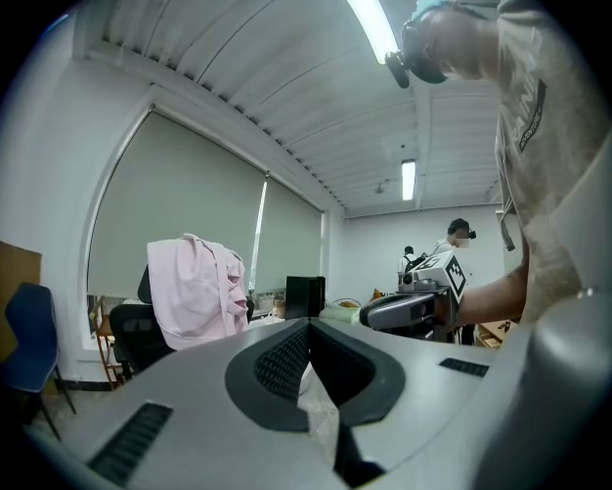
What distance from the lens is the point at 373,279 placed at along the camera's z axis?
10.850 feet

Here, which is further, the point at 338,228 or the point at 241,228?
the point at 338,228

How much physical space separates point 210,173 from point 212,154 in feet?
0.870

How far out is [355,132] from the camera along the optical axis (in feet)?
5.317

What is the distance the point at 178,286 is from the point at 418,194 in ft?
11.982

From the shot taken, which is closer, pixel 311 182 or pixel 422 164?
pixel 422 164

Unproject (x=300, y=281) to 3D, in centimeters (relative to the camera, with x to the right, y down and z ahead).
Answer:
(-7.2, 48.2, 192.3)

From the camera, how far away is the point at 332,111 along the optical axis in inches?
53.81

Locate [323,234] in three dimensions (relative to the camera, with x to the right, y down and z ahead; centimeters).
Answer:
(39.8, -25.1, 340.4)

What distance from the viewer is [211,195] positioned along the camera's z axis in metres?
1.492

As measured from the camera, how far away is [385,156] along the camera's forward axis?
1.942 metres

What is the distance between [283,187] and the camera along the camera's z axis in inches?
95.79

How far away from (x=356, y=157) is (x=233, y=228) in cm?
211.4

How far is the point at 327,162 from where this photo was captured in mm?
2294

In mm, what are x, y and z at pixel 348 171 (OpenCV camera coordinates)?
(767, -1332, 2450)

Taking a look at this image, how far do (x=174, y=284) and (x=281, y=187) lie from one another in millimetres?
2382

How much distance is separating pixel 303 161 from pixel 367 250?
100.30 inches

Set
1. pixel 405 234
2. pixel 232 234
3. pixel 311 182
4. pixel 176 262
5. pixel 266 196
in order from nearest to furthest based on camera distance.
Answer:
pixel 176 262
pixel 232 234
pixel 266 196
pixel 311 182
pixel 405 234

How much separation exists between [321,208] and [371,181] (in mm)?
1237

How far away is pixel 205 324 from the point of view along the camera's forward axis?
30.8 centimetres

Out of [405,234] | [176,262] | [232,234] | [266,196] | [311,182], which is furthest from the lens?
[405,234]

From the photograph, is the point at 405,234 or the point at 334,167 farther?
the point at 405,234

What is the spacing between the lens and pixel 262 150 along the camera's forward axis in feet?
5.892
